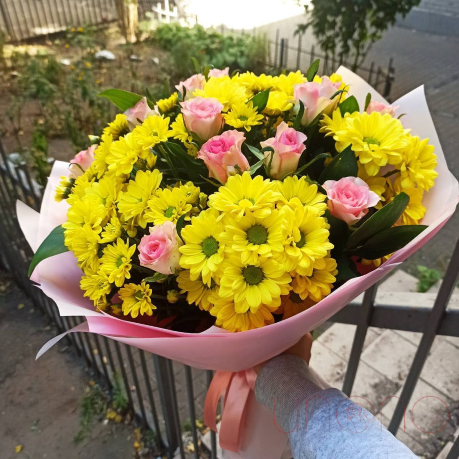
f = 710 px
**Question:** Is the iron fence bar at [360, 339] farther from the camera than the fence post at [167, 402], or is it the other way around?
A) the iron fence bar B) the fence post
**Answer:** B

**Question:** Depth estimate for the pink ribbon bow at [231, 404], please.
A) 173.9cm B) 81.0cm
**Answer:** A

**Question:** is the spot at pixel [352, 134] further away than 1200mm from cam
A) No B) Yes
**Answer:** B

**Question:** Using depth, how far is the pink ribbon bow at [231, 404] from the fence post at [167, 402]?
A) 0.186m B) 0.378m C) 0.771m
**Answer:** C

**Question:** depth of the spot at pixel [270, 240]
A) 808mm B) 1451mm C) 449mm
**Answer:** B

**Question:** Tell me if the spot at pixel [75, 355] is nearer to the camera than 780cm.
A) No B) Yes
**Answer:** B

